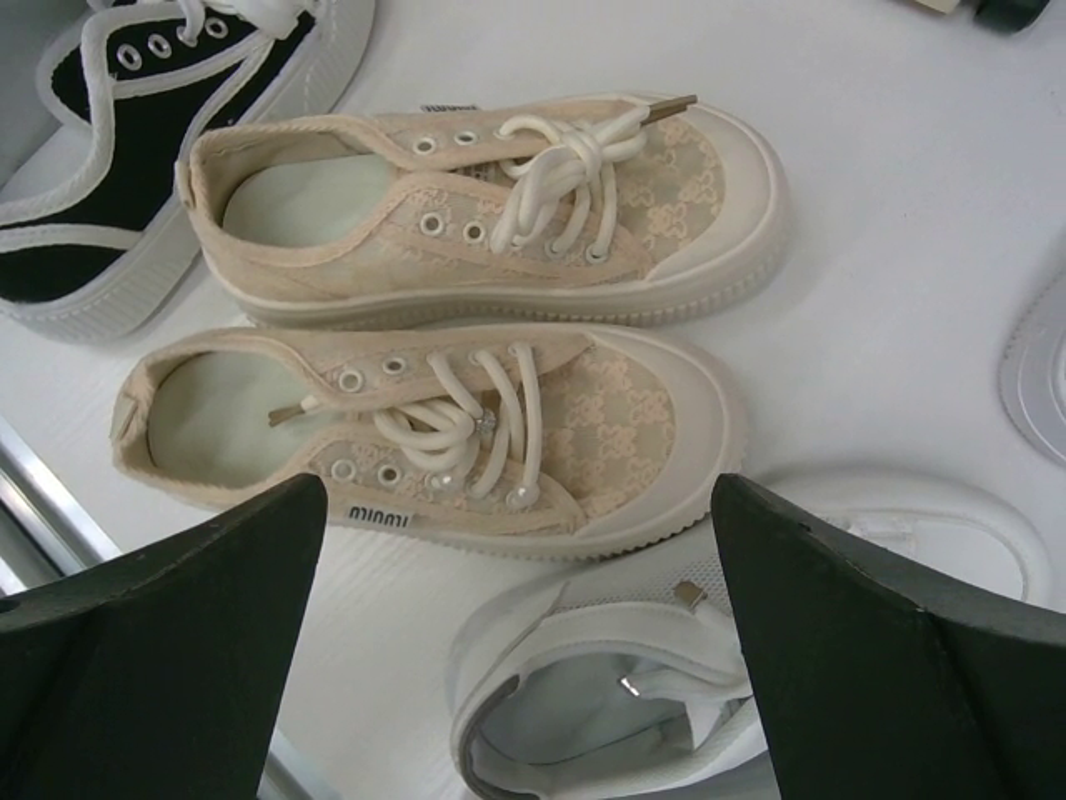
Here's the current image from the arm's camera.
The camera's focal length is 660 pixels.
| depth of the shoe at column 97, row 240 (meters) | 0.262 |
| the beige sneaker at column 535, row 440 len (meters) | 0.225 |
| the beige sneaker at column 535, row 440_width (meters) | 0.078 |
